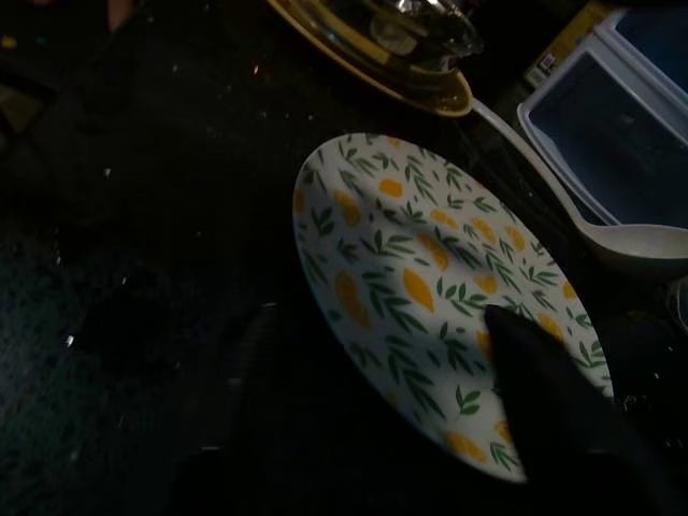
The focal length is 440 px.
[INFO] the spot at <441, 384> camera range: 167mm
[INFO] range the spot at <441, 384> to the spot at <541, 60>: 636mm
[INFO] 3D dist the spot at <421, 287> to the spot at <113, 403>: 134mm
[INFO] proximity winner the spot at <628, 129> vs the spot at <113, 403>: the spot at <113, 403>
[INFO] distance from the spot at <628, 129> to the spot at <357, 320>: 369mm
[INFO] range offset the spot at <421, 287> behind the spot at <357, 320>: 40mm
